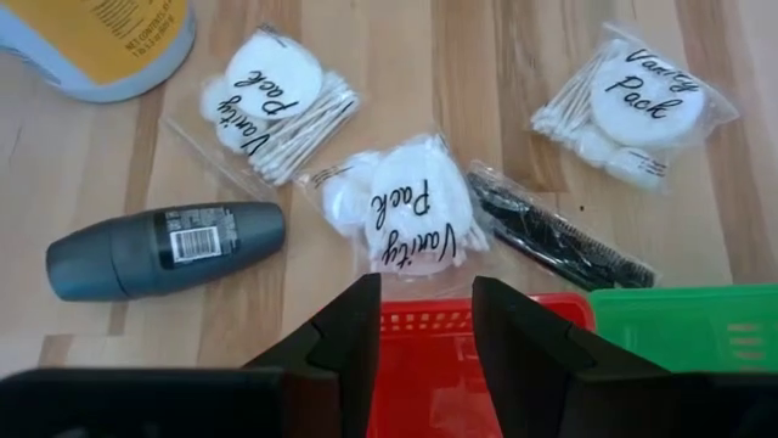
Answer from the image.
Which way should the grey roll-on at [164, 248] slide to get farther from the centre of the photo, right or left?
Left

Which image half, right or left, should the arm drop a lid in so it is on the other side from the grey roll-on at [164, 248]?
Right

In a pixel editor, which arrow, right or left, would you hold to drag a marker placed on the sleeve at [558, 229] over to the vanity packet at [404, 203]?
Left

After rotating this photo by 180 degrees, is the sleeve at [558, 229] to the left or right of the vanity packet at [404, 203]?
Left

